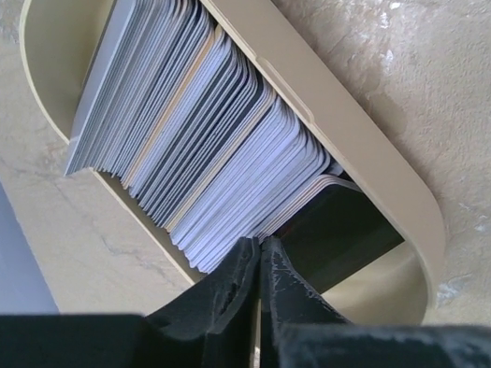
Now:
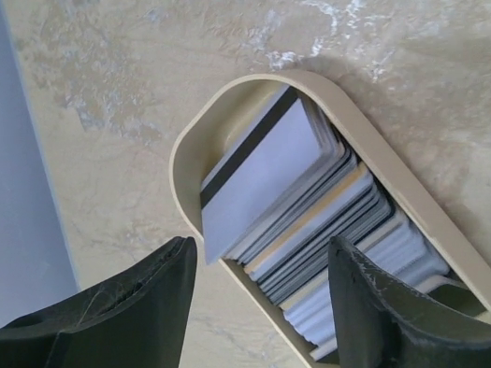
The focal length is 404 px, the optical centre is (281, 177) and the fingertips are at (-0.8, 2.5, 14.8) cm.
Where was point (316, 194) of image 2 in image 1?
[171, 76]
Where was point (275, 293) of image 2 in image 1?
[156, 212]
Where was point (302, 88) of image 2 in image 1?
out of view
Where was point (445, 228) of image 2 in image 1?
[346, 119]
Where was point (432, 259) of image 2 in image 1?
[319, 155]
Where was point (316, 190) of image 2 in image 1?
[170, 69]
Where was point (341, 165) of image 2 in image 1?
[191, 31]
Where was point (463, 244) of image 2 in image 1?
[374, 140]
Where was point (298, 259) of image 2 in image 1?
[170, 166]
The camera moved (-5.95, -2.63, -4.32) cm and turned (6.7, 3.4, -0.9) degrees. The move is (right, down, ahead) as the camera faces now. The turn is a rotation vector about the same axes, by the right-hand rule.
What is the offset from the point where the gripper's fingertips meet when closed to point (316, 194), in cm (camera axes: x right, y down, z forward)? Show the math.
Same point in image 1: (171, 76)
Lens distortion: small
Corrected for the turn = (171, 76) rotated by (-6.7, -3.4, 0.9) degrees = (149, 122)
Shift in x = 149 - 316 = -167 px
Pixels from centre = 149 - 281 = -132 px
Depth = (focal length × move right - pixels from centre × move ahead) / shift = (404 × (-5.95) - (-132) × (-4.32)) / (-167) = (-2403.8 - 570.24) / (-167) = -2974.04 / (-167) = 17.8 cm
Right of the camera = (x - centre x) × depth / focal length = (316 - 281) × 17.8 / 404 = 1.5 cm
Down from the camera = (y - centre y) × depth / focal length = (194 - 177) × 17.8 / 404 = 0.7 cm
From the fingertips = (right, down, depth) - fingertips = (1.5, 0.7, 17.8) - (-0.8, 2.5, 14.8) = (2.3, -1.8, 3.0) cm
Between the fingers? no
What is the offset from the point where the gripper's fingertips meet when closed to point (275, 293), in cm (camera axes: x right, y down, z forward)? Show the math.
Same point in image 1: (156, 212)
Lens distortion: small
Corrected for the turn = (156, 212) rotated by (-6.7, -3.4, 0.9) degrees = (126, 259)
Shift in x = 126 - 275 = -149 px
Pixels from centre = 126 - 281 = -155 px
Depth = (focal length × move right - pixels from centre × move ahead) / shift = (404 × (-5.95) - (-155) × (-4.32)) / (-149) = (-2403.8 - 669.6) / (-149) = -3073.4 / (-149) = 20.6 cm
Right of the camera = (x - centre x) × depth / focal length = (275 - 281) × 20.6 / 404 = -0.3 cm
Down from the camera = (y - centre y) × depth / focal length = (293 - 177) × 20.6 / 404 = 5.9 cm
From the fingertips = (right, down, depth) - fingertips = (-0.3, 5.9, 20.6) - (-0.8, 2.5, 14.8) = (0.5, 3.4, 5.8) cm
Between the fingers? no
